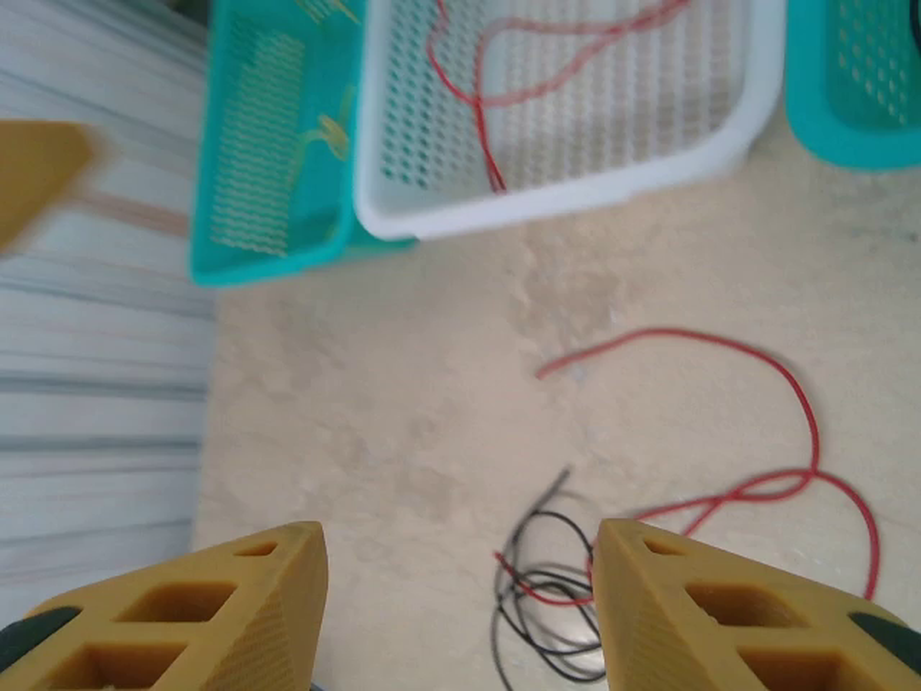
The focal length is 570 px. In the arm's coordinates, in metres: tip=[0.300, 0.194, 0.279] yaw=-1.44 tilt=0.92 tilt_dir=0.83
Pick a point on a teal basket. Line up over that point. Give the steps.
Teal basket: pixel (852, 49)
Where the gripper would land: (796, 481)
Offset right in the image ≈ 0.053 m
Offset up in the image ≈ 0.177 m
Image right, in the arm's axes = (cos(yaw), sin(yaw)) = (cos(-1.44), sin(-1.44)) = (0.130, -0.991)
Image up, in the arm's axes = (-sin(yaw), cos(yaw)) = (0.991, 0.130)
Move = offset right × image right + offset up × image up = 0.053 × (0.130, -0.991) + 0.177 × (0.991, 0.130) = (0.182, -0.030) m
Target = tip + move = (0.300, 0.194) + (0.182, -0.030) = (0.482, 0.164) m
Distance to move = √(0.182² + (-0.030)²) = 0.184 m
Already lined up (within 0.02 m)? 0.184 ≥ 0.02, so no
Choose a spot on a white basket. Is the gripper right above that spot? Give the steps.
White basket: pixel (667, 108)
Where the gripper would land: (796, 481)
Offset right in the image ≈ -0.047 m
Offset up in the image ≈ 0.228 m
Image right, in the arm's axes = (cos(yaw), sin(yaw)) = (cos(-1.44), sin(-1.44)) = (0.130, -0.991)
Image up, in the arm's axes = (-sin(yaw), cos(yaw)) = (0.991, 0.130)
Move = offset right × image right + offset up × image up = -0.047 × (0.130, -0.991) + 0.228 × (0.991, 0.130) = (0.220, 0.076) m
Target = tip + move = (0.300, 0.194) + (0.220, 0.076) = (0.520, 0.270) m
Distance to move = √(0.220² + 0.076²) = 0.233 m
Lined up (within 0.02 m)? 0.233 ≥ 0.02, so no
